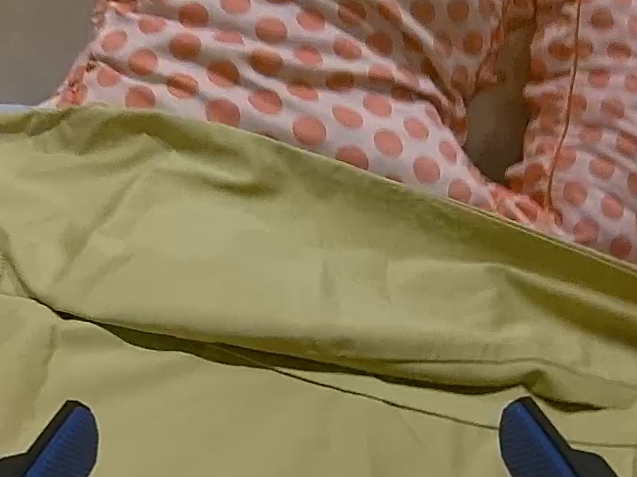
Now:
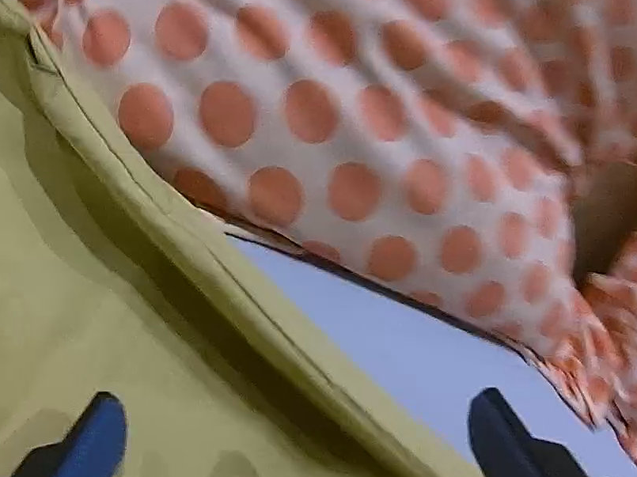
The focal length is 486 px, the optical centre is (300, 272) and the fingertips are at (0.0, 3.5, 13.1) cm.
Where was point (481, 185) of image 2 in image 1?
[353, 122]
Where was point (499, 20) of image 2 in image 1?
[321, 24]
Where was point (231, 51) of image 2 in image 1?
[169, 100]
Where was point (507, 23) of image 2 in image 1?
[327, 24]
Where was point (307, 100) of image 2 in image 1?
[218, 110]
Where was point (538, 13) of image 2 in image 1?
[344, 9]
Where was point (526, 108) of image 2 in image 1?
[365, 67]
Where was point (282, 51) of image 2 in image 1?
[196, 90]
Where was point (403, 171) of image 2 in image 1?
[291, 127]
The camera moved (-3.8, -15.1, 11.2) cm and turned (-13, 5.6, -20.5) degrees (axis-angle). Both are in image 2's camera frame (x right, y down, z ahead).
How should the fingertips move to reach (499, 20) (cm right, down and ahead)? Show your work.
In image 1: (321, 24)
Lens distortion: noticeable, but triangulation still works here
Without the rotation = (321, 24) rotated by (13, -5.6, 20.5) degrees = (394, -111)
Parallax in y = -111 - 20 = -131 px
Pixels from centre = -111 - 272 = -383 px
Depth = (focal length * move down - pixels from centre * move ahead) / parallax = (486 * (-15.1) - (-383) * 11.2) / (-131) = (-7338.6 - (-4289.6)) / (-131) = -3049 / (-131) = 23.3 cm
Right of the camera ≈ 11.4 cm
Down from the camera ≈ -14.4 cm
Offset = (right, down, depth) - fingertips = (11.4, -14.4, 23.3) - (0.0, 3.5, 13.1) = (11.4, -17.9, 10.2) cm
Is that point where the fingertips would close? no
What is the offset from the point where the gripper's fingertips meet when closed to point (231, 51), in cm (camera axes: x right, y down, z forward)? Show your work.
In image 1: (169, 100)
Lens distortion: too large to triangulate
Depth ≈ 20.2 cm
Right of the camera ≈ -3.1 cm
Down from the camera ≈ -10.0 cm
Offset = (right, down, depth) - fingertips = (-3.1, -10.0, 20.2) - (0.0, 3.5, 13.1) = (-3.1, -13.5, 7.1) cm
Is that point where the fingertips would close? no
